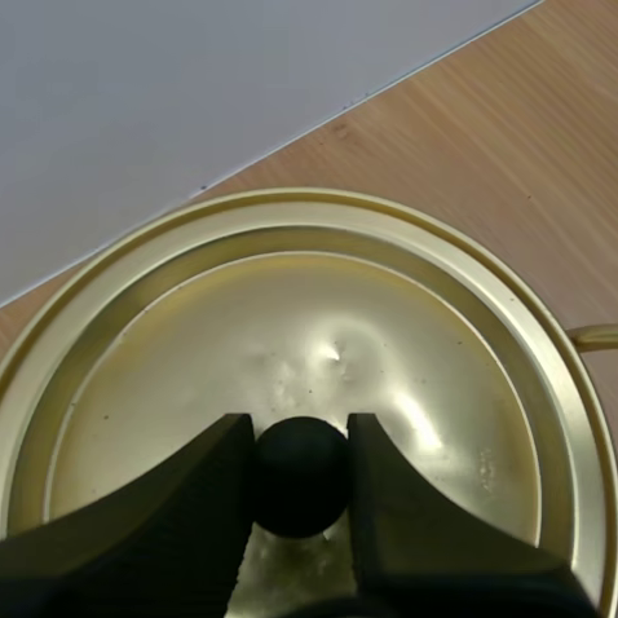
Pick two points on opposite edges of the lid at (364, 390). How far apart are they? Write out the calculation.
Physical size ≈ 15.9 cm
Endpoints: (7, 359), (598, 411)
Size in pixels = sqrt((598 - 7)^2 + (411 - 359)^2) = 593 px
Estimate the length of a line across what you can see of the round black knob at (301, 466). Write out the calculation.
Physical size ≈ 2.7 cm
Endpoints: (301, 416), (301, 537)
Size in pixels = 537 - 416 = 121 px
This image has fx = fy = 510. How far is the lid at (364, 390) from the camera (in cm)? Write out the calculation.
Distance = focal length * physical size / size in pixels = 510 * 15.9 / 593 = 13.7 cm
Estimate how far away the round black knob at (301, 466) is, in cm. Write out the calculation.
Distance = focal length * physical size / size in pixels = 510 * 2.7 / 121 = 11.4 cm
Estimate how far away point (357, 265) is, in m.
0.149
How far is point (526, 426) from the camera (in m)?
0.140
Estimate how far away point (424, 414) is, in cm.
14.1
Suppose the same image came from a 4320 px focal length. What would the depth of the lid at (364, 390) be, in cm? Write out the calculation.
Distance = focal length * physical size / size in pixels = 4320 * 15.9 / 593 = 115.8 cm
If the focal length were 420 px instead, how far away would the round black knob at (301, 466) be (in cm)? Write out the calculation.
Distance = focal length * physical size / size in pixels = 420 * 2.7 / 121 = 9.4 cm
